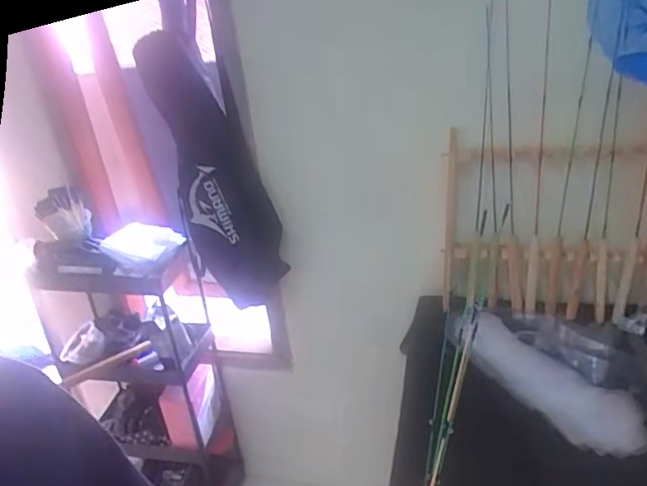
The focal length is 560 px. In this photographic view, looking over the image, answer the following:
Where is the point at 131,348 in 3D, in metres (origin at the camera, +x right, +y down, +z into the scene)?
(-0.457, 0.251, 1.336)

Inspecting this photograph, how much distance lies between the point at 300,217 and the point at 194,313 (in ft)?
1.77

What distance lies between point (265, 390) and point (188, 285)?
1.317ft

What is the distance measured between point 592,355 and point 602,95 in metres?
0.48

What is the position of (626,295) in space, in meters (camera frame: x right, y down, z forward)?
(0.609, 0.105, 1.132)

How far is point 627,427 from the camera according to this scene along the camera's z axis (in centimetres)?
86.8

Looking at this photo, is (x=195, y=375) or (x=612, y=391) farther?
(x=195, y=375)

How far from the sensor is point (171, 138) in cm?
113.1

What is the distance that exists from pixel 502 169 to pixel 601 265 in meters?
0.27

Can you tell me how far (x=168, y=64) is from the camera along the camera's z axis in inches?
41.37

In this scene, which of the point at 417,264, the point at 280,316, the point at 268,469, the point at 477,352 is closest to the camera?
the point at 477,352

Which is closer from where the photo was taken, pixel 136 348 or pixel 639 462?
pixel 639 462

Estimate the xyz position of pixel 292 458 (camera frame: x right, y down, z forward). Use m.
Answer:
(-0.087, 0.607, 1.586)

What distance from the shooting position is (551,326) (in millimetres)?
1049

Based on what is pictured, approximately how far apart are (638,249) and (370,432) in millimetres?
797

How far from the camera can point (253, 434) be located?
1.59m

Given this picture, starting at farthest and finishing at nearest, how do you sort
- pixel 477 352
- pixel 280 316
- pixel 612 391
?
pixel 280 316, pixel 477 352, pixel 612 391

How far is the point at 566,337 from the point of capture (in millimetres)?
1022

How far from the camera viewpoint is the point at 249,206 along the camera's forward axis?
1131 mm

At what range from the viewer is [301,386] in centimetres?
149.3

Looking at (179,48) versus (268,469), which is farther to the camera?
(268,469)

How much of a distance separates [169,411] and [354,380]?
0.46 meters

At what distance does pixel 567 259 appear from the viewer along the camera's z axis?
108.8 centimetres
